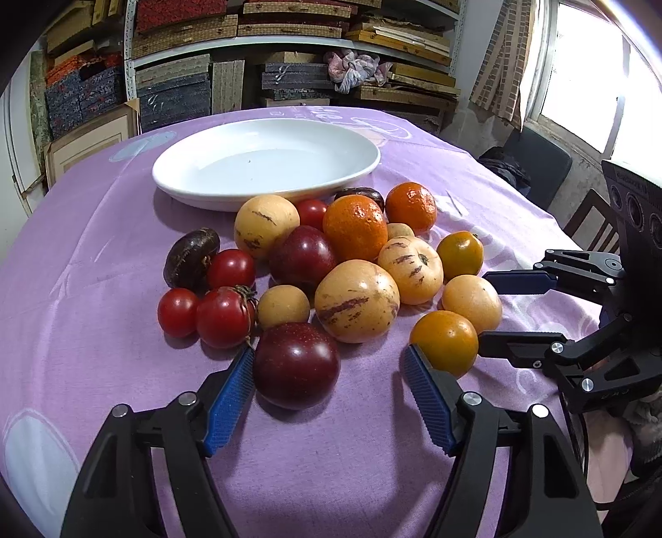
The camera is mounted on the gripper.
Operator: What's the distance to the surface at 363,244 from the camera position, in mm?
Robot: 153 mm
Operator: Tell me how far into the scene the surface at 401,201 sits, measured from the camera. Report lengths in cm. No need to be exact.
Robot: 18 cm
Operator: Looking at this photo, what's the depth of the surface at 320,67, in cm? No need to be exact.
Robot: 100 cm
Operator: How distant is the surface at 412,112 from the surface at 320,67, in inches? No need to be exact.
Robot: 25 in
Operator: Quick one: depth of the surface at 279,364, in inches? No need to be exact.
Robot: 4 in
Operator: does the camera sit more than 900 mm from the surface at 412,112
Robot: Yes
